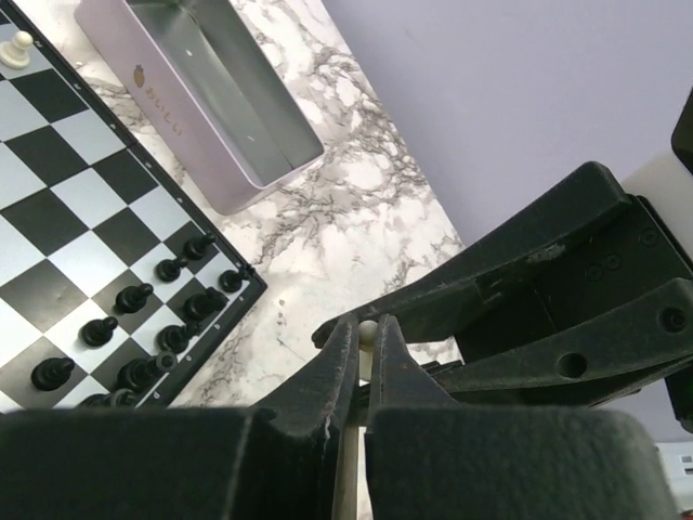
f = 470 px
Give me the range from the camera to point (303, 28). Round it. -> Roughly 61 cm.
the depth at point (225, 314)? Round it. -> Roughly 35 cm.
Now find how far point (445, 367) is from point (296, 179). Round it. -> Roughly 36 cm.
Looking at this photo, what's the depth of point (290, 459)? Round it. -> Roughly 5 cm.
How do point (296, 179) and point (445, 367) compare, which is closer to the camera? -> Point (445, 367).
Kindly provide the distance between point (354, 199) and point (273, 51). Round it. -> Roughly 19 cm.
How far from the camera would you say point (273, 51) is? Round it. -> Roughly 54 cm.
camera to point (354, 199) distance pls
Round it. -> Roughly 55 cm.
